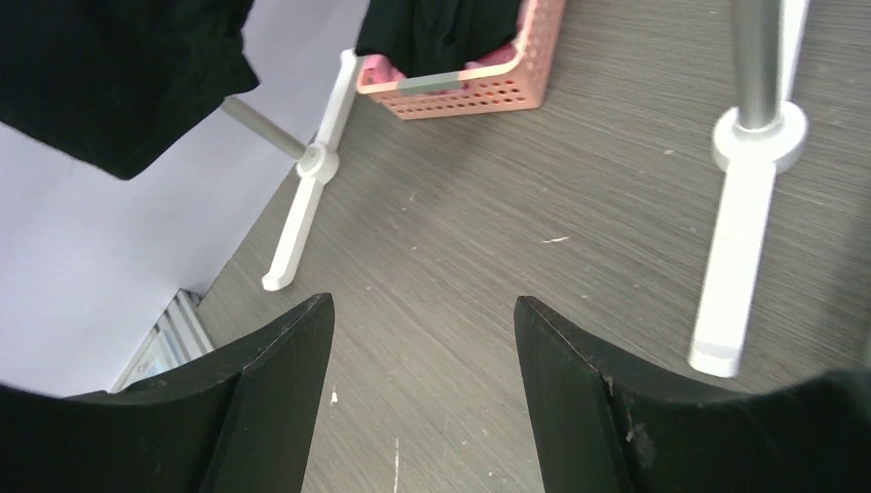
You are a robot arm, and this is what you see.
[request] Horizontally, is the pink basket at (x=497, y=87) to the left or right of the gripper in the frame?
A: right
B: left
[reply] A
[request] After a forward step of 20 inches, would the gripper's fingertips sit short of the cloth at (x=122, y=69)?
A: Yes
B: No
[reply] B
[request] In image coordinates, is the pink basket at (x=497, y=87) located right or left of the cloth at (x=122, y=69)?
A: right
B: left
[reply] A
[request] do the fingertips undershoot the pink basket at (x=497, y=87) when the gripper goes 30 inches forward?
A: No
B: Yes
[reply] A
